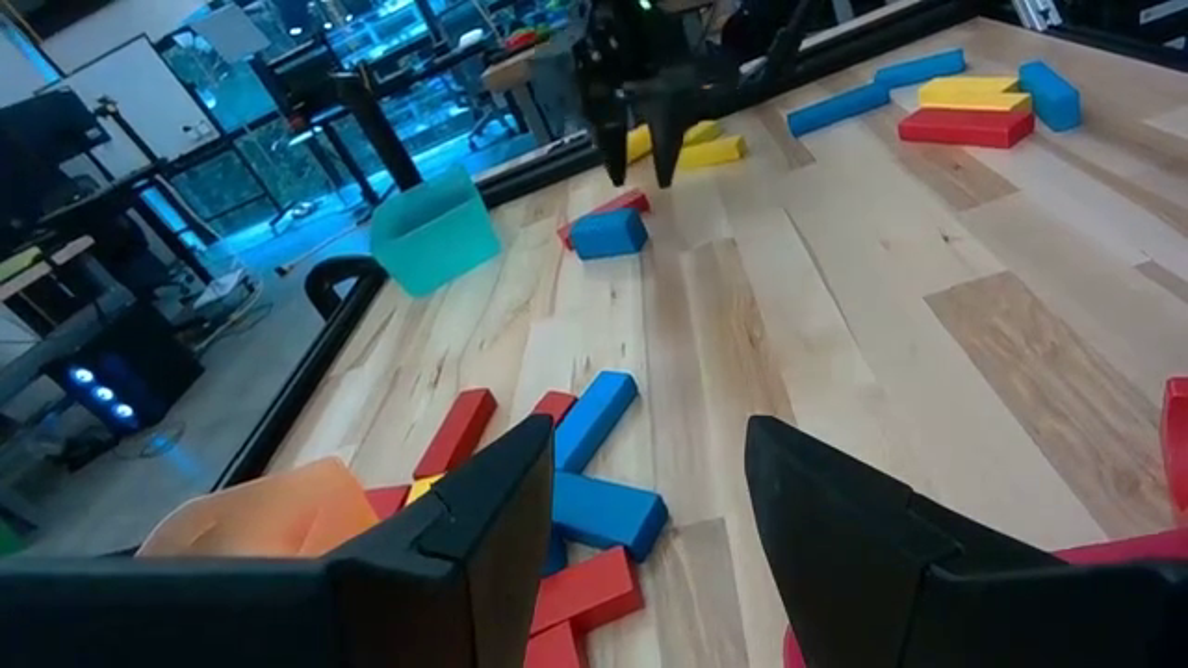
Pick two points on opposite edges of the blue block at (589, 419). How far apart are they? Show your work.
Actual size ~ 2.7 cm
Opposite edges: (572, 407), (608, 433)
Apparent size = sqrt((608 - 572)**2 + (433 - 407)**2) = 44 px
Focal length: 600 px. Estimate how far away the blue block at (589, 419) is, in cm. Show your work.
Depth = focal length * actual size / apparent size = 600 * 2.7 / 44 = 36.8 cm
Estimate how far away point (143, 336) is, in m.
3.300
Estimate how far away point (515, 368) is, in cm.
45.2
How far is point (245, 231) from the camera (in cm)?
410.0
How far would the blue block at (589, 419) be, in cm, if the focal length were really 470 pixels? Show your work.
Depth = focal length * actual size / apparent size = 470 * 2.7 / 44 = 28.8 cm
